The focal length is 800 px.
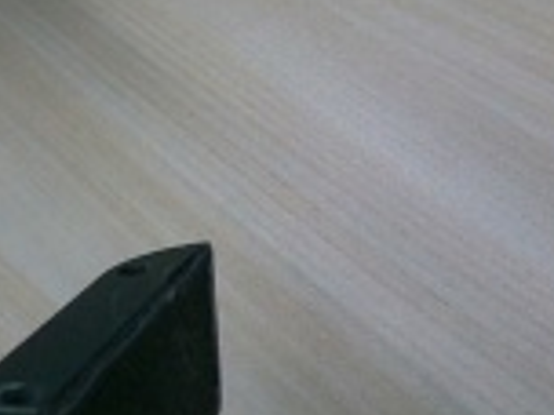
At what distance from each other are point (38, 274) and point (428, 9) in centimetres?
9.2

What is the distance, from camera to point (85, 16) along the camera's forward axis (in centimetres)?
18.8

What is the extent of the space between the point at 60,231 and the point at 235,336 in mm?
42

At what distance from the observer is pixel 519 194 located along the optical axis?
138mm

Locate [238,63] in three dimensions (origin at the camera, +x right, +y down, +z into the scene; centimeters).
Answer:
(-0.7, -3.0, 17.0)

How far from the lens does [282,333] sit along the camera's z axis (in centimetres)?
13.7

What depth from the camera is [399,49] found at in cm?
16.2

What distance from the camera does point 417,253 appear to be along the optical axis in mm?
137

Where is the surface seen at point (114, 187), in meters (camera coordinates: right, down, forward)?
(-0.030, -0.004, 0.161)

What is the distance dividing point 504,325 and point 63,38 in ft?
0.380

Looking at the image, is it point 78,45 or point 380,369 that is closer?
point 380,369

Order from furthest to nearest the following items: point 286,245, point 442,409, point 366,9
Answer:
point 366,9
point 286,245
point 442,409

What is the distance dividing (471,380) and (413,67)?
0.066 metres

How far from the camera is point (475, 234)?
0.136 meters

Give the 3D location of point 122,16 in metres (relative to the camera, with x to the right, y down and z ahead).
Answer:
(-0.032, -0.042, 0.185)

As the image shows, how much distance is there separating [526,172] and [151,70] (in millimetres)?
82

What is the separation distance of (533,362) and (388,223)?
3.6 cm

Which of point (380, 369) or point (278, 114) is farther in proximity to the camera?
point (278, 114)

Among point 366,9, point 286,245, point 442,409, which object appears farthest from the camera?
point 366,9

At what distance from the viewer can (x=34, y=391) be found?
6.8cm

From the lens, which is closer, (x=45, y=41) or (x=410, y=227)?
(x=410, y=227)

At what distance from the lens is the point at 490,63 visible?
0.507 feet

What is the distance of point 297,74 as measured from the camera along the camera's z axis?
0.541ft
